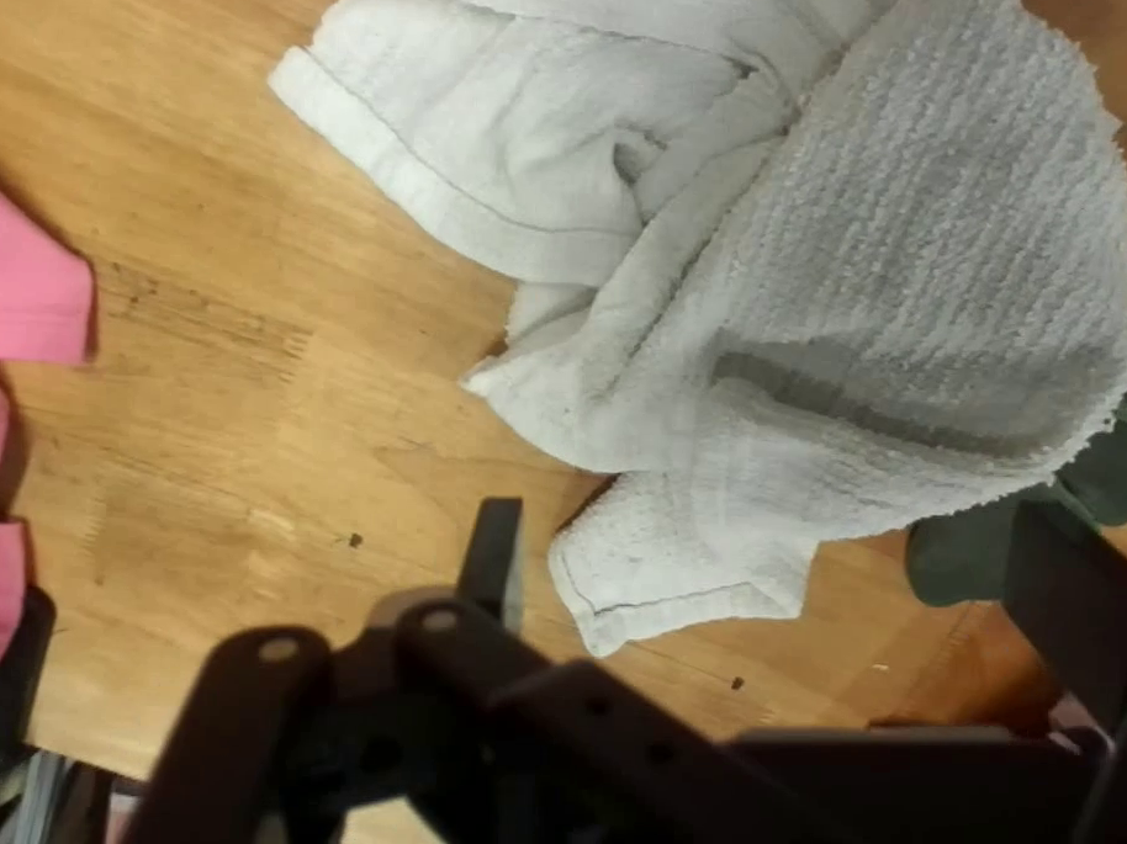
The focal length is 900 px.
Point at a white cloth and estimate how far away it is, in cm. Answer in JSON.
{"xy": [772, 155], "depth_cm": 22.1}
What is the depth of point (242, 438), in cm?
32.2
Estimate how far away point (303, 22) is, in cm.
27.0
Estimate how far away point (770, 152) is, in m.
0.235
